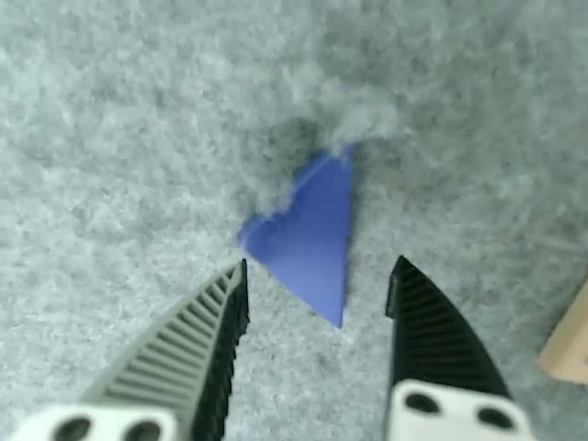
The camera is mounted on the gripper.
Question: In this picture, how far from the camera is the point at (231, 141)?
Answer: 11.7 centimetres

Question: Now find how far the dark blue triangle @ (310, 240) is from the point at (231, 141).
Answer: 3.8 centimetres

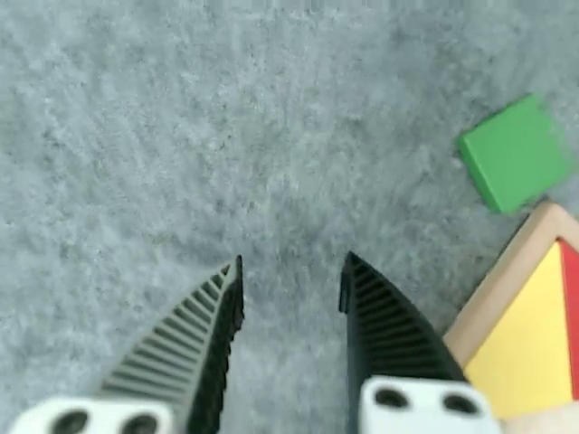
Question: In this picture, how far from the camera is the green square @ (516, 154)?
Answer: 15.2 centimetres

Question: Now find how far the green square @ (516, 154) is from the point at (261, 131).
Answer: 9.5 centimetres

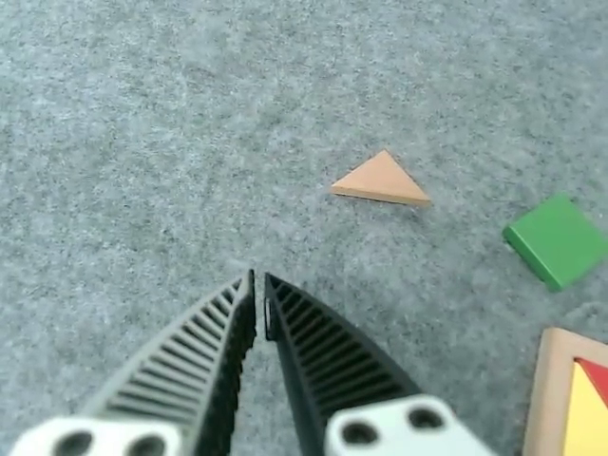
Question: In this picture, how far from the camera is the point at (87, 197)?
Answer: 18.8 centimetres

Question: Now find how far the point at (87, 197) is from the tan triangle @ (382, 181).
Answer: 13.0 centimetres

